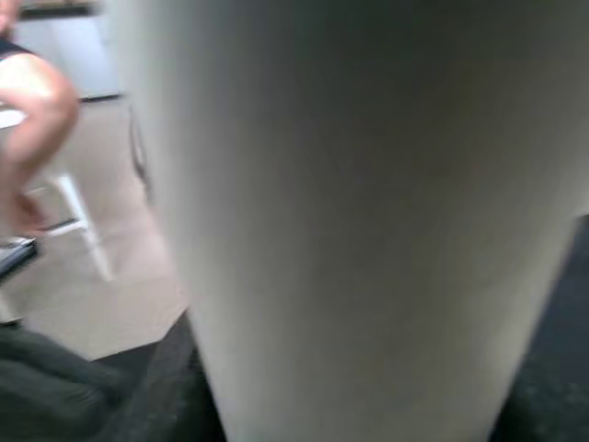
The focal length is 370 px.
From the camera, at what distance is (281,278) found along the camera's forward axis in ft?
0.169

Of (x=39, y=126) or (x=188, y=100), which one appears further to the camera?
(x=39, y=126)

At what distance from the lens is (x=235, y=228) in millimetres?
50

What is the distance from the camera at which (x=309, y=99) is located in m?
0.041

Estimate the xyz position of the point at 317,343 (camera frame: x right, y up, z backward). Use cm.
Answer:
(0.3, -1.9, -5.6)

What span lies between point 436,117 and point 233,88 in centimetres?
2.3

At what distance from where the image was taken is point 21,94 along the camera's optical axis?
3.115 feet

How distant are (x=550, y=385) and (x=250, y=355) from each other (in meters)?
0.052

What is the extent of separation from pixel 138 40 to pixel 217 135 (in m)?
0.015

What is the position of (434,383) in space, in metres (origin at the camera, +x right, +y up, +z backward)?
(0.022, -0.027, -0.059)

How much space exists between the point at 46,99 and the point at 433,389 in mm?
1151

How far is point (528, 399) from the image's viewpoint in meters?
0.063

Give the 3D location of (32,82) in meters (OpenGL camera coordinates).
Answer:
(-0.681, 0.345, -0.948)

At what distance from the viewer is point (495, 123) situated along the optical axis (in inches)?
1.66

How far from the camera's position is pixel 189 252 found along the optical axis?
0.187 feet

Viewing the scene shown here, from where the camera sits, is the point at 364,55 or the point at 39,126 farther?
the point at 39,126

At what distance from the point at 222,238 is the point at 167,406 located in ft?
0.106

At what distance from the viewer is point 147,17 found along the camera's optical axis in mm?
42

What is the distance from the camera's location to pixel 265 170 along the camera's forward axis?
45 mm

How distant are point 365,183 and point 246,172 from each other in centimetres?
1.5

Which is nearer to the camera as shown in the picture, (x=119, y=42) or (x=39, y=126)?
(x=119, y=42)
